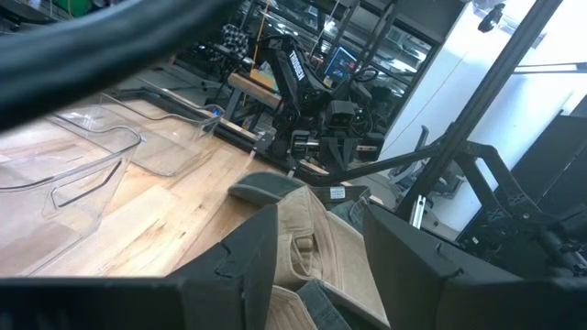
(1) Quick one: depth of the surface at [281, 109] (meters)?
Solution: 0.736
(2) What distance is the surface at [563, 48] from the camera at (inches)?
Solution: 115.2
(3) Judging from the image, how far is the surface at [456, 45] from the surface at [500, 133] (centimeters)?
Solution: 113.7
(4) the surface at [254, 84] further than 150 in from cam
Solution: No
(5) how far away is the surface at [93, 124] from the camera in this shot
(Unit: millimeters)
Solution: 509
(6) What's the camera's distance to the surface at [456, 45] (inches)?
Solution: 135.6
